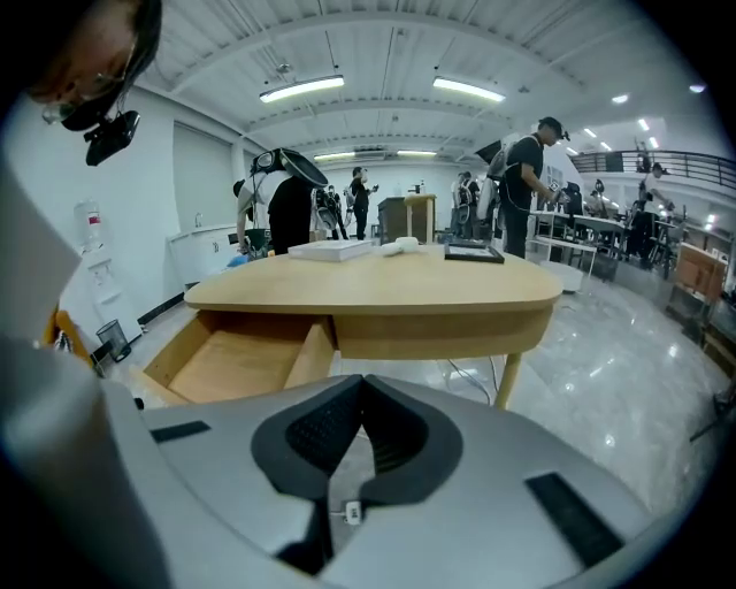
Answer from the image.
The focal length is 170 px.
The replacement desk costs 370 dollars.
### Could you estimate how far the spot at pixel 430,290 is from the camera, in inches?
Roughly 10.0 inches.

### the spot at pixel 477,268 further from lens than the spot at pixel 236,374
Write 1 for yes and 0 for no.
1

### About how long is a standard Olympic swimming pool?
A standard Olympic swimming pool is 50 metres long.

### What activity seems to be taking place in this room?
People seem to be operating or testing robotic equipment at tables, with a gripper facing a wooden desk.

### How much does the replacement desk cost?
The replacement desk costs 370 dollars.

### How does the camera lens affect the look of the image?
It gives a wide fisheye view with curved lines and dark corners.

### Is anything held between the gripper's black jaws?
No, the gripper doesn't appear to be holding anything.

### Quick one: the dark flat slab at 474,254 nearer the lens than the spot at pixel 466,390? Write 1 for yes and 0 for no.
1

